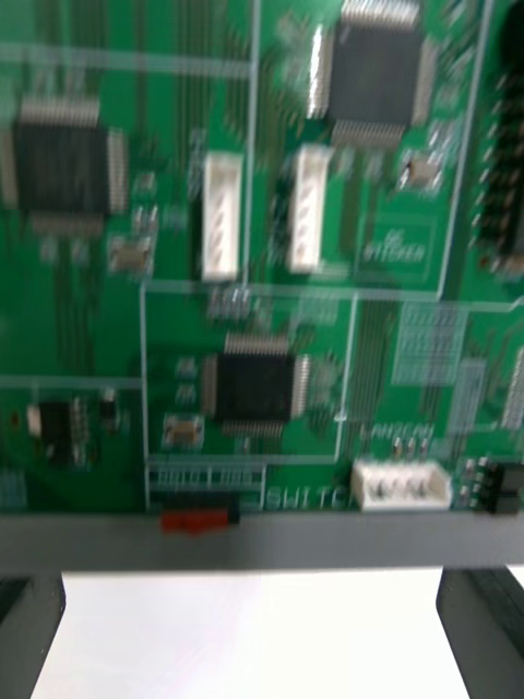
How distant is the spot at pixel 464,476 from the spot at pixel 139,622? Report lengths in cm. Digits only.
24.6
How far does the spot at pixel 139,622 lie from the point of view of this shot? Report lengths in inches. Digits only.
9.5
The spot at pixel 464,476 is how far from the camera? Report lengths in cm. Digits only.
6.2
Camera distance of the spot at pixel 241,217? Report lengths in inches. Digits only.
1.9
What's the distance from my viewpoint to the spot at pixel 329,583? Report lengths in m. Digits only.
0.246
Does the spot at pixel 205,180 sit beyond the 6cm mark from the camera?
no
